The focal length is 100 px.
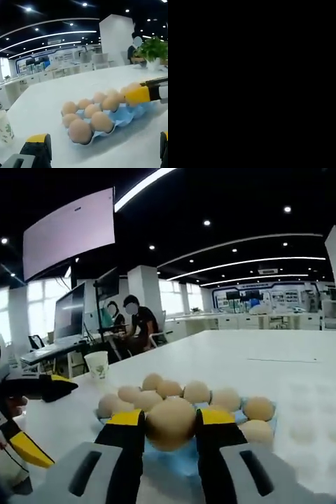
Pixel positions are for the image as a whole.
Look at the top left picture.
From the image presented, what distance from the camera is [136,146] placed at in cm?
13.7

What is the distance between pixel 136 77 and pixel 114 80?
16.9cm

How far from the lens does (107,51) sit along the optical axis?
12.831ft

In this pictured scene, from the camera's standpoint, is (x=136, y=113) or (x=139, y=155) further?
(x=136, y=113)

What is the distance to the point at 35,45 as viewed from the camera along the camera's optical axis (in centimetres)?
504.6

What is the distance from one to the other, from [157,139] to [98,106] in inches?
5.93

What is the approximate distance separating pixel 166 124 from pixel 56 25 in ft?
16.48

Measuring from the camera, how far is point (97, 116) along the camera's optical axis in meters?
0.17

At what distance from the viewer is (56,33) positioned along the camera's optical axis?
445.7 cm

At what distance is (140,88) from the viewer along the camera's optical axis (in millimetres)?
152

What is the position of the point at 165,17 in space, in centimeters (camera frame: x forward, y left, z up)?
(247.6, -336.2, 314.3)

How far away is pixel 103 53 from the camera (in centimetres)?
317.3

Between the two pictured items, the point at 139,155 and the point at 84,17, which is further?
the point at 84,17

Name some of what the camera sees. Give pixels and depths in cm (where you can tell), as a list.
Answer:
- paper cup [1, 126]
- blue egg tray [123, 116]: 20.4 cm

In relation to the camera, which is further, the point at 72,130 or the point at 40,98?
the point at 40,98

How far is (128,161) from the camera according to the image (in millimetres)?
111

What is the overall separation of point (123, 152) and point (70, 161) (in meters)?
0.10

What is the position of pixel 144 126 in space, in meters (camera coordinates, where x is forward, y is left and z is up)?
(0.180, -0.134, -0.098)
